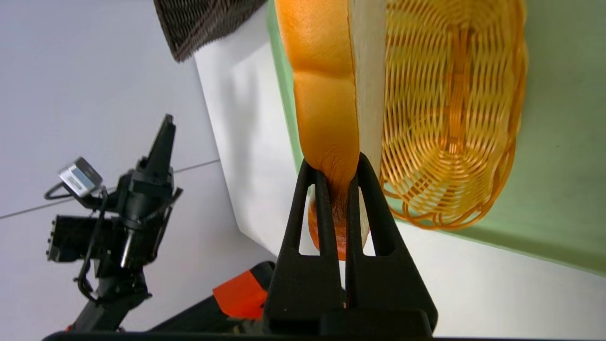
> Find the distance between the orange crust seen at (327, 85) and the camera. Measure in meters.
0.085
> Estimate how far the dish seen at (455, 118) lies from the spot at pixel (102, 151) in the physical scene. Measure in meters.
0.720
> What's the z-distance of the dish seen at (455, 118) from the camera in meters?
0.214
